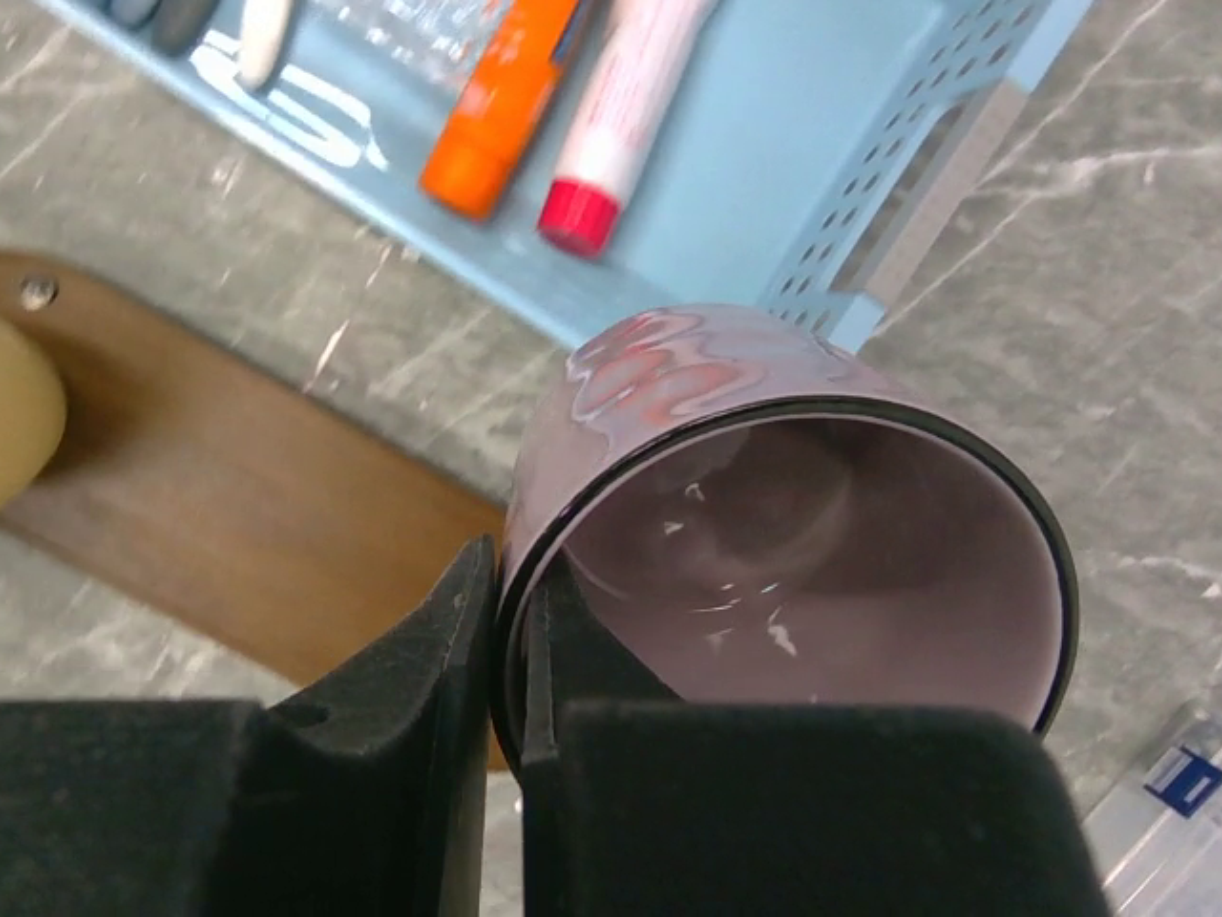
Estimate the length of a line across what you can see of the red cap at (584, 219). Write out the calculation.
Real span ≈ 2.6 cm
Edges: (546, 203), (611, 231)
Apparent span = √((611 − 546)² + (231 − 203)²) = 71 px
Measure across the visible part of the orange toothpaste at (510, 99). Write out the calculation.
Real span ≈ 2.7 cm
Edges: (470, 79), (540, 114)
Apparent span = √((540 − 470)² + (114 − 79)²) = 78 px
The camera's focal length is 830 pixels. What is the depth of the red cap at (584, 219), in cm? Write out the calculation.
Distance = focal length × real span / apparent span = 830 × 2.6 / 71 = 30.4 cm
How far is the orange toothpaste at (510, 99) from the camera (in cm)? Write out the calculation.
Distance = focal length × real span / apparent span = 830 × 2.7 / 78 = 28.7 cm
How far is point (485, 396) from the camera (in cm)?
34.2
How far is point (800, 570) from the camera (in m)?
0.182
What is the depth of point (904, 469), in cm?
15.5
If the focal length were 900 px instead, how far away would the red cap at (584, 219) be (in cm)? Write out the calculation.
Distance = focal length × real span / apparent span = 900 × 2.6 / 71 = 33.0 cm
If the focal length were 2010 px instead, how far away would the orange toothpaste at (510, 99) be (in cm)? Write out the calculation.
Distance = focal length × real span / apparent span = 2010 × 2.7 / 78 = 69.6 cm
